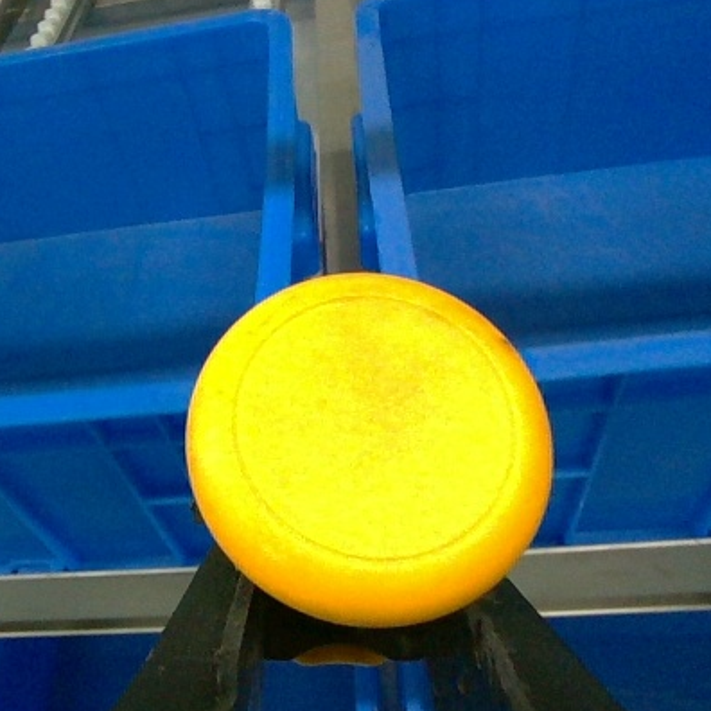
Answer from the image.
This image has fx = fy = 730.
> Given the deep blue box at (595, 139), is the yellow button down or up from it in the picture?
Down
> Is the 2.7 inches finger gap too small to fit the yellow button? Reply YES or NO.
NO
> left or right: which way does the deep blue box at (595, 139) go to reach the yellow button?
Left
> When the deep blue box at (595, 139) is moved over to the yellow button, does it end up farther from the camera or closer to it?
Closer
